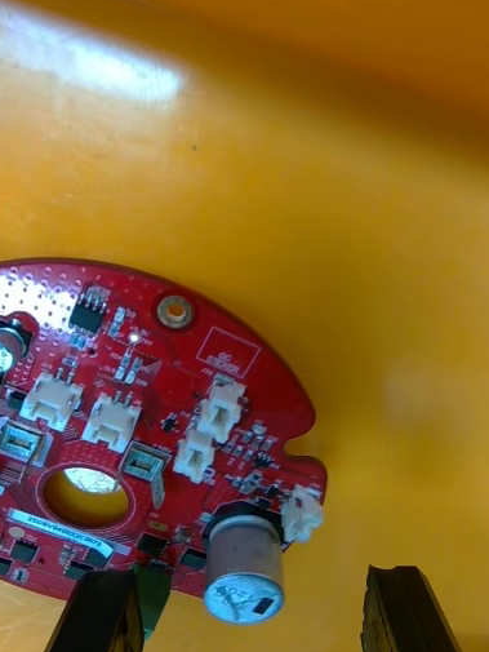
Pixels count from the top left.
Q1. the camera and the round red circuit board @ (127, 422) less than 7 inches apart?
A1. yep

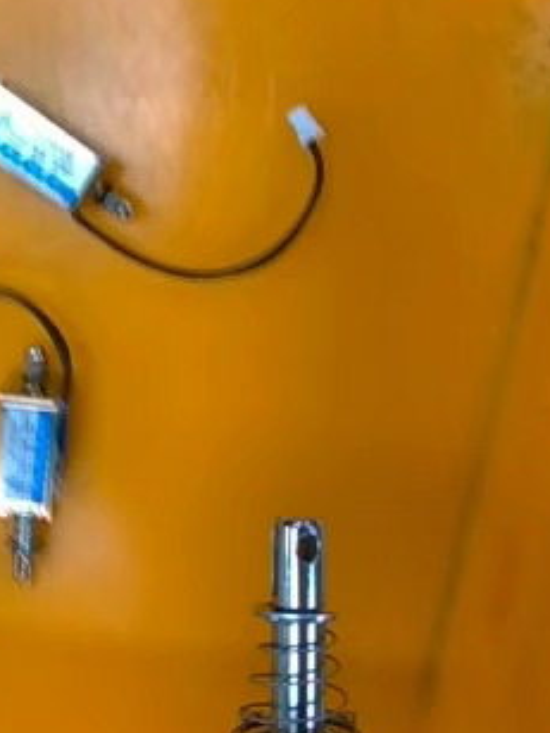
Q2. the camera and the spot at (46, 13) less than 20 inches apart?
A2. yep

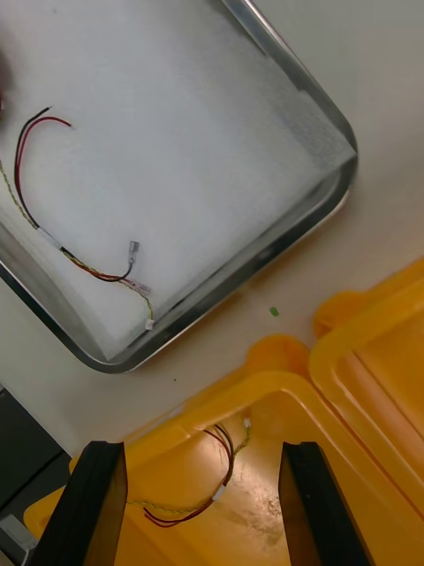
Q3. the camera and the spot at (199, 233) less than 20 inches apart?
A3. yep

